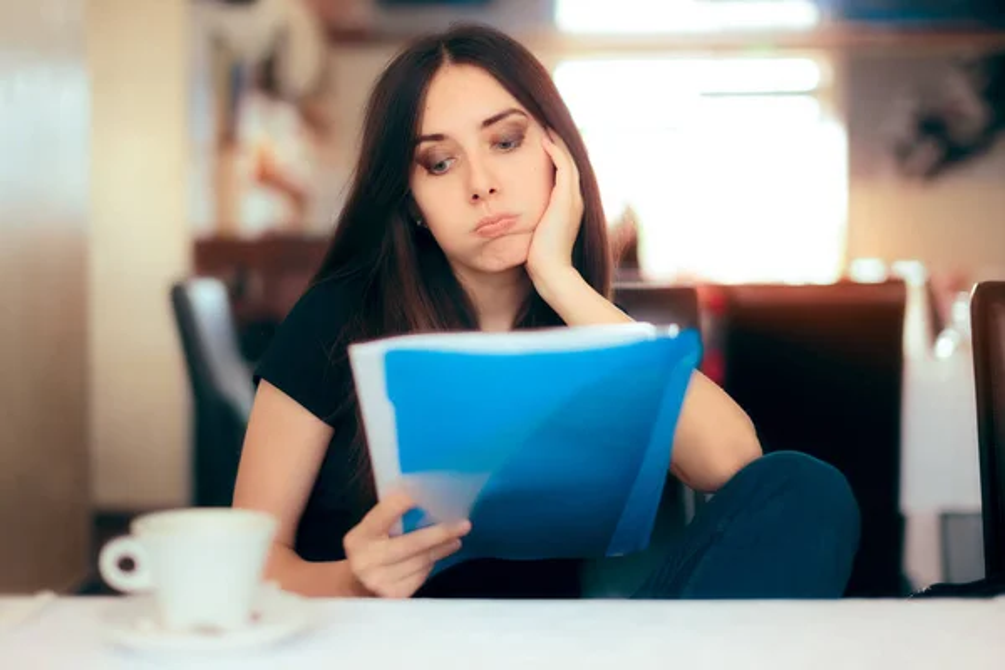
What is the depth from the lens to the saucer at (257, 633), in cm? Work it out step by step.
Edges: (105, 635), (313, 614)
Real size across the view ~ 12.8 cm
Apparent size = sqrt((313 - 105)**2 + (635 - 614)**2) = 209 px
Focal length ~ 2480 px
Distance = focal length * real size / apparent size = 2480 * 12.8 / 209 = 151.9 cm
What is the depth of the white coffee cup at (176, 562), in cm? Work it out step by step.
Edges: (98, 565), (264, 565)
Real size across the view ~ 10.2 cm
Apparent size = 264 - 98 = 166 px
Distance = focal length * real size / apparent size = 2480 * 10.2 / 166 = 152.4 cm
